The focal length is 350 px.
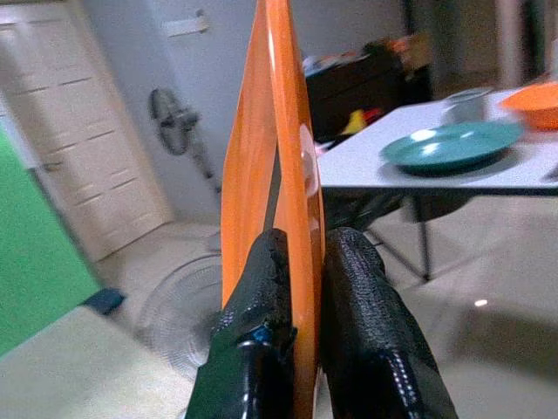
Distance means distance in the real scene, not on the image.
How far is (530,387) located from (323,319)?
43.08 inches

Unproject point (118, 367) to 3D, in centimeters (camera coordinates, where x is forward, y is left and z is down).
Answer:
(40.9, 18.8, 18.8)

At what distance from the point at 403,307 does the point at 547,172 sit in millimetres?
566

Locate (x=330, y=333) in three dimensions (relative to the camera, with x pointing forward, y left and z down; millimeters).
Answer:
(66, -9, 24)

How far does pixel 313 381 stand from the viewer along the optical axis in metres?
0.062

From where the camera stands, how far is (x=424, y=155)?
683 mm

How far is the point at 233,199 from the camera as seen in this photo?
0.195 m

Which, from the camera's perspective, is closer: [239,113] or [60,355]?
[239,113]

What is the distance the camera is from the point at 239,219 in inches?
7.33

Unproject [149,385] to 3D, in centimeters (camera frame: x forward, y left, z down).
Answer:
(36.6, 13.5, 18.7)

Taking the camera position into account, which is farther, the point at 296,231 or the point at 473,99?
the point at 473,99

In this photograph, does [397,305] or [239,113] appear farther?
[239,113]

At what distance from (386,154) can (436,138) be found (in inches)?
4.20

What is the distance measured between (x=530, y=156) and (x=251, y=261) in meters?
0.631

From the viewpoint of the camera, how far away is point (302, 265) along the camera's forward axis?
6.6 centimetres

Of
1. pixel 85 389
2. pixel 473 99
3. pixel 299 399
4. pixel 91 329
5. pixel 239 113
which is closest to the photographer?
pixel 299 399

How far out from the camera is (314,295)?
0.066 m

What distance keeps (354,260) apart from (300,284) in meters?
0.016

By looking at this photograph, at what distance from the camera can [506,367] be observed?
92.8cm

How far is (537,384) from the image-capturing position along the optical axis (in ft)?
2.856

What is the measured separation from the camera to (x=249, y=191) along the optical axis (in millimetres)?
171

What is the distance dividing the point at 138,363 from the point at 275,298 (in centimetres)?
41.0

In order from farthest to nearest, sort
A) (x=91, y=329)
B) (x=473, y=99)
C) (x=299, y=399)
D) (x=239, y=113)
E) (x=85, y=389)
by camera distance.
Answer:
(x=473, y=99) → (x=91, y=329) → (x=85, y=389) → (x=239, y=113) → (x=299, y=399)
